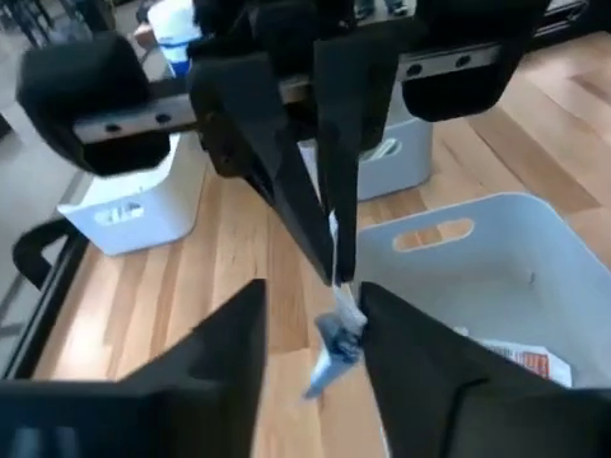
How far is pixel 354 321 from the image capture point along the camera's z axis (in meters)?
0.104

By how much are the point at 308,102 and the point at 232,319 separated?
112mm

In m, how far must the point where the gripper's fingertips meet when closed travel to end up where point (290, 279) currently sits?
0.283

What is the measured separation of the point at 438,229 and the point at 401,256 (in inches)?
3.68

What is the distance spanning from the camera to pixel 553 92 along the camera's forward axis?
50.6cm

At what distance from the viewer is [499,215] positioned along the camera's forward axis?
29.6cm

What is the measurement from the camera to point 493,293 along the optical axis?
32.1 centimetres

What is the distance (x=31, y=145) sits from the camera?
3.543 m

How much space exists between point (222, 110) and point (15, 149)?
4331 millimetres

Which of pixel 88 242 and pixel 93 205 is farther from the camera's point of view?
pixel 88 242

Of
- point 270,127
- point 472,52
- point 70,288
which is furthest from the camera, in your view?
point 70,288

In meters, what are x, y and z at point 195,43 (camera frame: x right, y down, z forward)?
(-0.039, -0.066, 0.145)

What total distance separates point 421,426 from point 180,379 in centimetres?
4.3

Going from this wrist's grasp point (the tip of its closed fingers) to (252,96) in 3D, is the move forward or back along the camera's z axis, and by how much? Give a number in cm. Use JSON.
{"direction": "forward", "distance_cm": 2.7}

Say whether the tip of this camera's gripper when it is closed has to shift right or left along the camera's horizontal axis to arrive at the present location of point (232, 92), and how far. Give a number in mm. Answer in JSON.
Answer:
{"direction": "left", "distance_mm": 28}

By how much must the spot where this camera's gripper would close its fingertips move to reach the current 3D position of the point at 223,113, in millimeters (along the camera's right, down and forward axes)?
(-33, -61, 37)

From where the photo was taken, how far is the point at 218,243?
45.7cm

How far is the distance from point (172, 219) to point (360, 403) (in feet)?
0.941

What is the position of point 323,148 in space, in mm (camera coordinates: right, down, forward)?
(6, -26, 136)

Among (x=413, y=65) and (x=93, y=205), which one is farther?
(x=93, y=205)

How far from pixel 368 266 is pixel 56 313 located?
0.349 m

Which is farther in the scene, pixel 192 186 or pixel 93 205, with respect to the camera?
pixel 192 186

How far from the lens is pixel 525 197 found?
281 mm

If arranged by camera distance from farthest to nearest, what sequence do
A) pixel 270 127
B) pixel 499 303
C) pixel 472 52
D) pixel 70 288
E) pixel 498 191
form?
pixel 70 288
pixel 498 191
pixel 499 303
pixel 472 52
pixel 270 127

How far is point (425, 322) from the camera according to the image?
0.268 ft

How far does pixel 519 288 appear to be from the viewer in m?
0.318

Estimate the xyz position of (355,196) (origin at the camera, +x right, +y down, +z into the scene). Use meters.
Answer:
(0.016, -0.010, 0.132)
